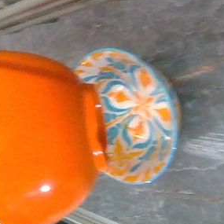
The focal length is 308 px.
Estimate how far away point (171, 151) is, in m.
0.23
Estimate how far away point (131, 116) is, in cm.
31.2
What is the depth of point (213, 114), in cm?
26.4
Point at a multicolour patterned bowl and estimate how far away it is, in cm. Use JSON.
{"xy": [137, 113], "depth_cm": 30.7}
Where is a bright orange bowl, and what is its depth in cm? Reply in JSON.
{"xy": [35, 138], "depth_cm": 15.0}
